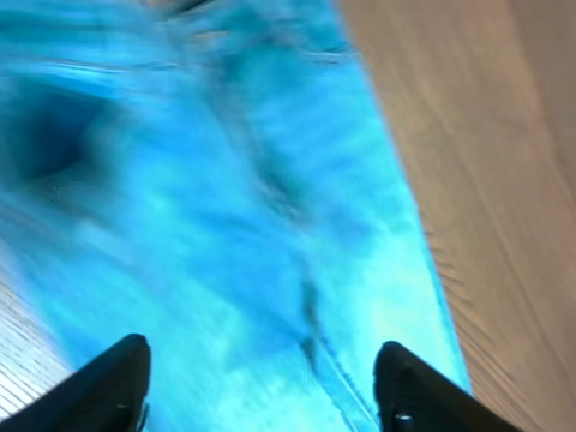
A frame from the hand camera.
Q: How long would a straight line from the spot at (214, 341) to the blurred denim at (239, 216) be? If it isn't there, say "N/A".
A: The 3D distance between the spot at (214, 341) and the blurred denim at (239, 216) comes to 12.8 centimeters.
